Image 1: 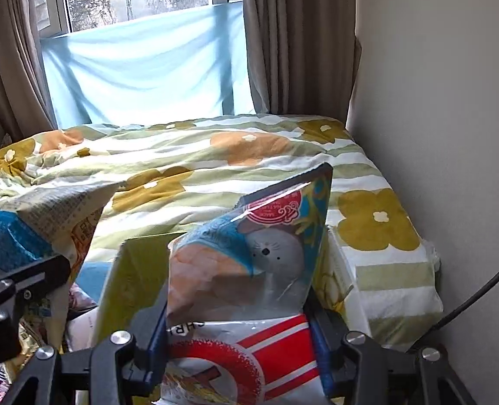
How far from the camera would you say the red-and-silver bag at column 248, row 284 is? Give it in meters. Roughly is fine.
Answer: 0.09 m
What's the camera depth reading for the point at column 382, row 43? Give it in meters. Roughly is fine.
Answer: 0.89 m
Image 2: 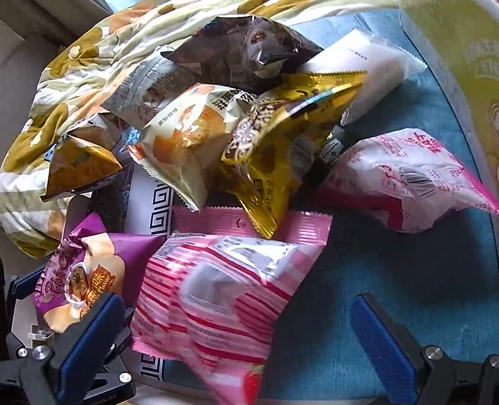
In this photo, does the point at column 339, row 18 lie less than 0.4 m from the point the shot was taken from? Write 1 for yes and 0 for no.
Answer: 1
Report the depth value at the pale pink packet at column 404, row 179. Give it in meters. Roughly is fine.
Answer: 0.12 m
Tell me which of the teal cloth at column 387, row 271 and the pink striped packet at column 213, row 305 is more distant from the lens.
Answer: the teal cloth
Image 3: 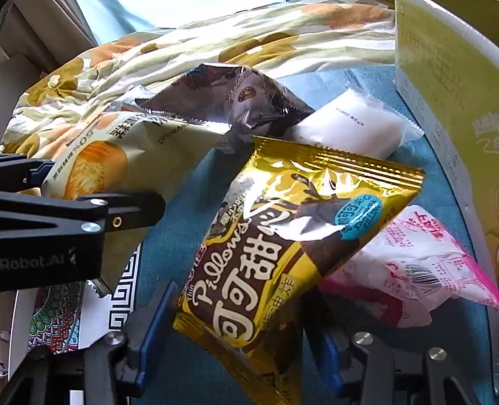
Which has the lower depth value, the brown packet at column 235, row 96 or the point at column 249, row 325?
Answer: the point at column 249, row 325
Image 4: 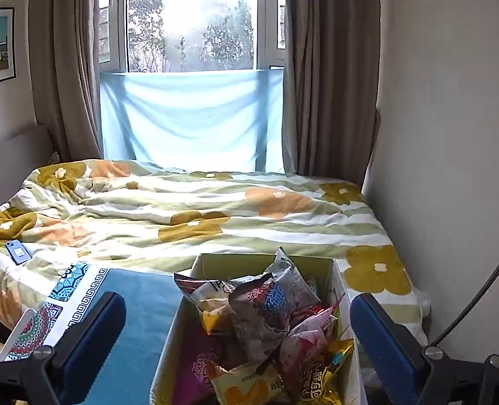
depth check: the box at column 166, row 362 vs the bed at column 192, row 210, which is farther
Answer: the bed
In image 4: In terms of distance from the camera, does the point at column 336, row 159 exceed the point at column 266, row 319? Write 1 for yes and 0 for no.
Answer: 1
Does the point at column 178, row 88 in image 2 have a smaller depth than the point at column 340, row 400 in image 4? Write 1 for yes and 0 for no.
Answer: 1
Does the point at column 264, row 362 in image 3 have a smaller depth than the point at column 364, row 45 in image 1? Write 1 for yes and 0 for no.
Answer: 1
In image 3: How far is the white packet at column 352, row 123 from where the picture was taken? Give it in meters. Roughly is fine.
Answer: 0.18 m
